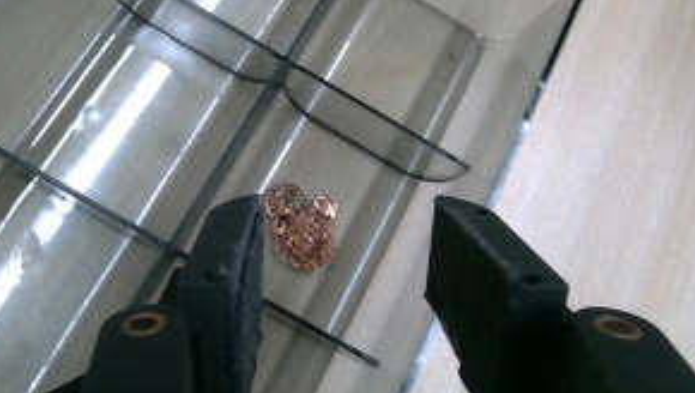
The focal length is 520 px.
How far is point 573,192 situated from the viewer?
18.7 cm

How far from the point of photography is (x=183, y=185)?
152 mm

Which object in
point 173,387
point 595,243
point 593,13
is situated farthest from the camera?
point 593,13

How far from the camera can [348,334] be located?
0.510 ft

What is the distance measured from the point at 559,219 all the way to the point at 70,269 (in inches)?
6.15

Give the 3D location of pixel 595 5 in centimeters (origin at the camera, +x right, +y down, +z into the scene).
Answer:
(9.5, -7.3, 20.9)

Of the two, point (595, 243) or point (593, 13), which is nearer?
point (595, 243)

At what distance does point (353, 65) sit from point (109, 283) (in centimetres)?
10.3

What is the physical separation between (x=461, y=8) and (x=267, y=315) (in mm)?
124

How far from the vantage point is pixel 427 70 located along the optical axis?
0.599 ft

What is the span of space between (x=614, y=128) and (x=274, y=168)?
4.98 inches

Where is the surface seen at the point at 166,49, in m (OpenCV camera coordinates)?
(-0.057, -0.046, 0.160)

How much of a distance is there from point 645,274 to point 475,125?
78mm

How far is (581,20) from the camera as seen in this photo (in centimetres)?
20.6

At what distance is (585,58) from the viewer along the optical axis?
0.664 feet

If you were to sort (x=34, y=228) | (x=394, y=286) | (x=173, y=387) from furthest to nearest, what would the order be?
(x=394, y=286) > (x=34, y=228) > (x=173, y=387)

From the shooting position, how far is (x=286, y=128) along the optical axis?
0.538 feet

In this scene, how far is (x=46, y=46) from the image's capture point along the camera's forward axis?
150 millimetres

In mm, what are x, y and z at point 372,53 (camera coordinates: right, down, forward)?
(8, -48, 178)

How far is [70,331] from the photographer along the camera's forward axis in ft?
0.445

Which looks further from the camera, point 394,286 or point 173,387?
point 394,286

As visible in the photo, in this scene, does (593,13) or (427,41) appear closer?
(427,41)

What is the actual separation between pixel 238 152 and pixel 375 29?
6.5 centimetres
